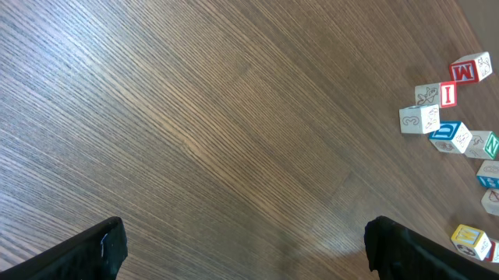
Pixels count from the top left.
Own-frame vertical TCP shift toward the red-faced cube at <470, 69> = up
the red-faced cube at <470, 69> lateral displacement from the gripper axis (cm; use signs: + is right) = 28.2
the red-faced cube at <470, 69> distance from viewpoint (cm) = 32.2
